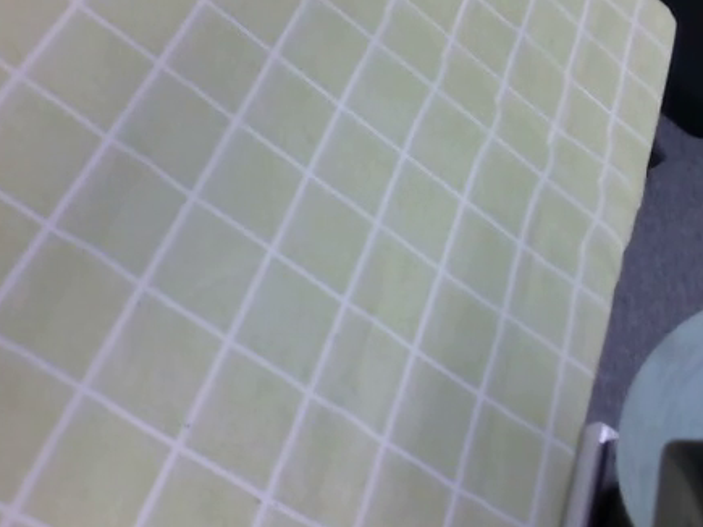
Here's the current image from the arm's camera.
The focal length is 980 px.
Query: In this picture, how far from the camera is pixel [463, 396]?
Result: Around 40.4 cm.
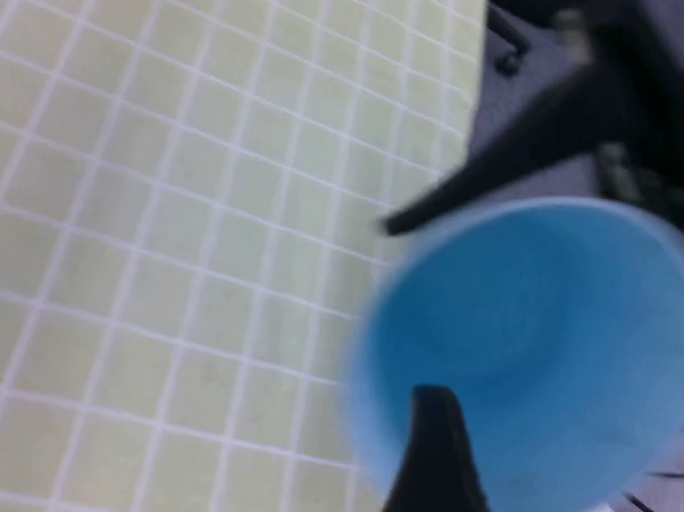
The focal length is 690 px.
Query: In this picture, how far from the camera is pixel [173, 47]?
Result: Around 43.9 cm.
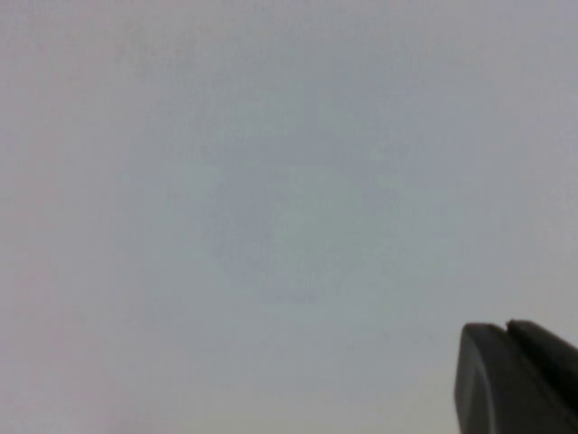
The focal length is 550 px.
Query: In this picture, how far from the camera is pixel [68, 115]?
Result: Around 52.1 cm.
